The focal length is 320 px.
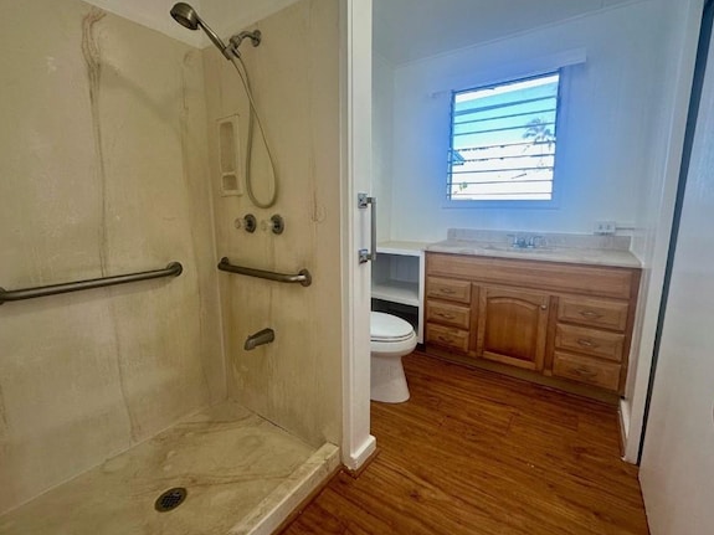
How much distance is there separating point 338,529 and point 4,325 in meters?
1.33

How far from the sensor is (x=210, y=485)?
129 cm

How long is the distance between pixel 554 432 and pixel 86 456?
2.08m

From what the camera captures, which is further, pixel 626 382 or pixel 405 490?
pixel 626 382

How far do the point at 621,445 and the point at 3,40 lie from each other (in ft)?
9.32

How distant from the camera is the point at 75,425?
4.35 feet

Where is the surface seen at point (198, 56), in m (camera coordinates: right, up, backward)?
(-0.75, 1.00, -1.50)

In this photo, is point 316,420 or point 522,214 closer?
point 316,420

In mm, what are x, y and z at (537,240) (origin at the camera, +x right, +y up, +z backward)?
(1293, 201, -2237)

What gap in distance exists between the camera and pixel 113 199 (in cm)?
132

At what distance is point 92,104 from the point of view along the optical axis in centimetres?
122

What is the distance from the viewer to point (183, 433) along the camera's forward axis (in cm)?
158

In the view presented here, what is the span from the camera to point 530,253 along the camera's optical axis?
1859 mm

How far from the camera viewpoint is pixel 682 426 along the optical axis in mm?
859

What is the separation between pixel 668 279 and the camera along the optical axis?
117cm

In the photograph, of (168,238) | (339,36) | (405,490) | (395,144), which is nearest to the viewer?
(339,36)

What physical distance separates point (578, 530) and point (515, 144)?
217 centimetres

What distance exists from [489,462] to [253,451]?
1035 mm

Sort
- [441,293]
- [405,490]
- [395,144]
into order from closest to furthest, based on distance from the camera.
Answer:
[405,490], [441,293], [395,144]

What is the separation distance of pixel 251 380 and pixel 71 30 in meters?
1.60

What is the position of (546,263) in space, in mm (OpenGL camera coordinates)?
(1092, 26, -1793)

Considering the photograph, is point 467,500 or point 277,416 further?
point 277,416

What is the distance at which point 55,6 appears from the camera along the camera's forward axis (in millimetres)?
1106
